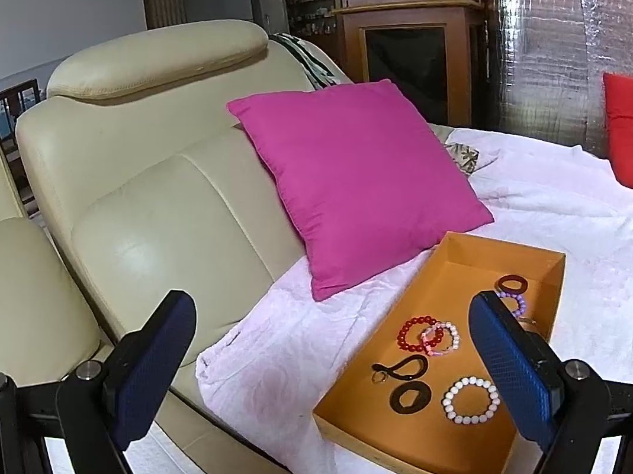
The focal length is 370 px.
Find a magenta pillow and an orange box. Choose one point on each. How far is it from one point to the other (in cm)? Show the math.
Magenta pillow: pixel (370, 190), depth ≈ 57.1 cm
Orange box: pixel (459, 460), depth ≈ 27.8 cm
Difference across the image ≈ 28.2 cm
Depth difference = 57.1 - 27.8 = 29.3 cm
Total distance = √(difference across the image² + depth difference²) = √(28.2² + 29.3²) = 40.7 cm
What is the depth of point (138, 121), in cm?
57.6
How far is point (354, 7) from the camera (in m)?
1.050
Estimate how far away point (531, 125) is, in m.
1.122
